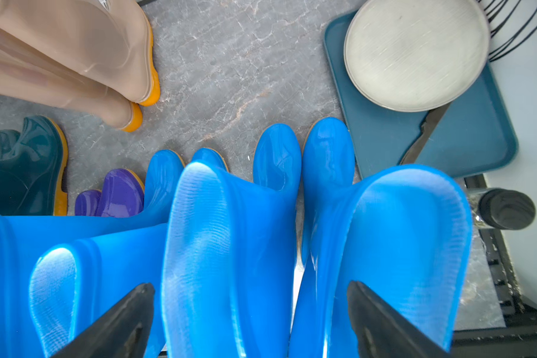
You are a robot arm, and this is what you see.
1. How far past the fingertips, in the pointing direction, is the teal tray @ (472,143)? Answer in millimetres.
Roughly 247 mm.
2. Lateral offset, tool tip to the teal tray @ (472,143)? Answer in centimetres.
Best guess: 35.0 cm to the right.
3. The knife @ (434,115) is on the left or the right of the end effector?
Confirmed: right.
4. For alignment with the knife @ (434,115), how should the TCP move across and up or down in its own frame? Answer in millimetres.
Go 301 mm to the right and 28 mm up.
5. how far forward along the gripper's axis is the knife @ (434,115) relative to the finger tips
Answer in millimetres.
278 mm from the fingertips.
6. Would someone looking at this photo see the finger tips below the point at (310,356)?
No.
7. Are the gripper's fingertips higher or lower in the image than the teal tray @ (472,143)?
In the image, the gripper's fingertips appear lower than the teal tray @ (472,143).
